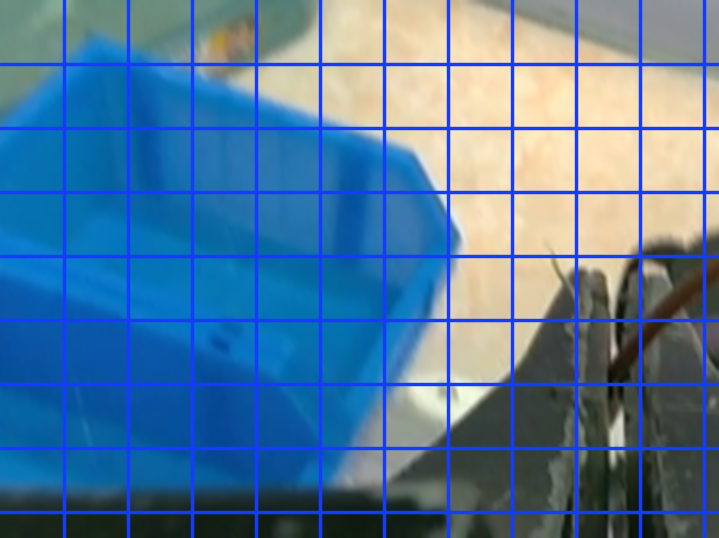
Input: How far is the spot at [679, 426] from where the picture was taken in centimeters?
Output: Depth: 8.8 centimeters.
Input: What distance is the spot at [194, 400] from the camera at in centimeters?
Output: It's about 59.7 centimeters away.
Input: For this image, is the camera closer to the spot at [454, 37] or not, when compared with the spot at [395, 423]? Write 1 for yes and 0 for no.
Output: 0
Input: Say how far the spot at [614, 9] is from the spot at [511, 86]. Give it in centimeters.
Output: Approximately 15.7 centimeters.
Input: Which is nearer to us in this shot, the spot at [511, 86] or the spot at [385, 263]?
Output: The spot at [385, 263] sits closer.
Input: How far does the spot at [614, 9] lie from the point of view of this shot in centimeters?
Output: The camera is 92.8 centimeters from the spot at [614, 9].
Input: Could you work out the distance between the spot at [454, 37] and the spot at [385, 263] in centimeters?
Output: They're about 25.4 centimeters apart.
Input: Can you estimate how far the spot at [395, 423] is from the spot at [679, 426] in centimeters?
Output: Looks like 58.0 centimeters.
